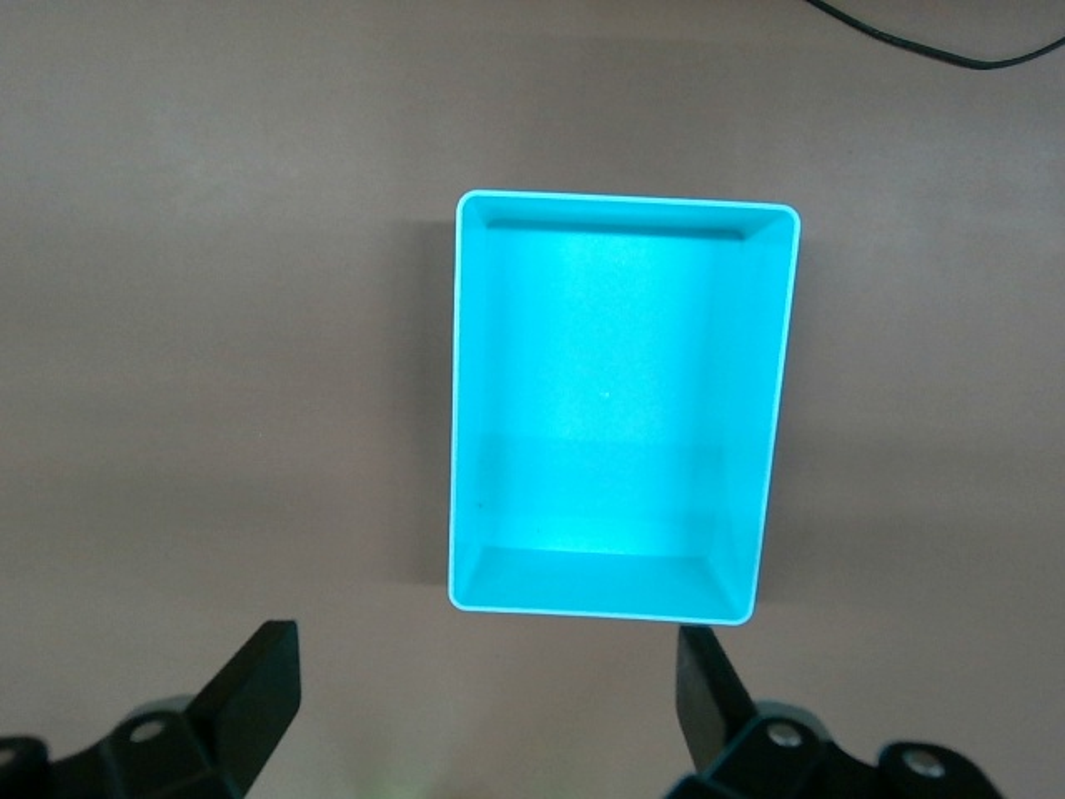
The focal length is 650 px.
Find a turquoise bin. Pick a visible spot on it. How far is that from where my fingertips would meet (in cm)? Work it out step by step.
Where the fingertips would meet: pixel (494, 636), depth: about 16.4 cm
Turquoise bin: pixel (619, 408), depth: about 56.4 cm
Forward = object depth - fingertip depth = 56.4 - 16.4 = 40.0 cm
Right of the fingertips: about 8.4 cm
Down from the fingertips: about -5.4 cm
Distance = sqrt(forward^2 + right^2 + down^2) = sqrt(40.0^2 + 8.4^2 + (-5.4)^2) = 41.2 cm
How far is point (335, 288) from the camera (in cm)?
55.3
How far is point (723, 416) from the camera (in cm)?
55.2
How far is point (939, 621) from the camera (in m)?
0.588
